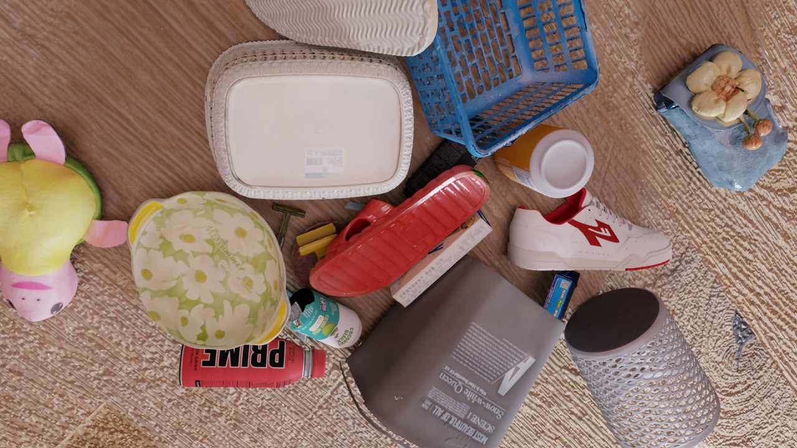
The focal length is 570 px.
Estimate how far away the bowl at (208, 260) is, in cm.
68.4
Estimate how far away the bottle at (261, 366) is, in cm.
72.2
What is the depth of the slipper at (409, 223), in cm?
70.0
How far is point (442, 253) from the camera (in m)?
0.72
